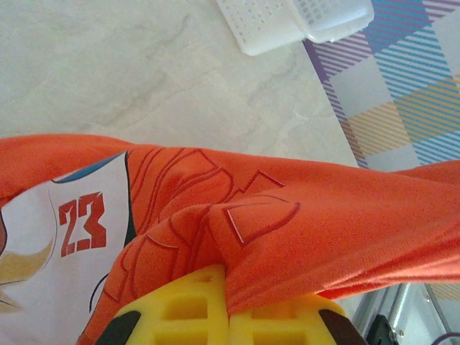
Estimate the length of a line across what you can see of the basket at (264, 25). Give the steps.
Actual size ≈ 18.5 cm
Edge pixels: (231, 27), (364, 27)
Size in pixels = 364 - 231 = 133 px
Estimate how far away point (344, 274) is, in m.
0.06
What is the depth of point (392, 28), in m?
0.46
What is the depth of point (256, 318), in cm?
6.1
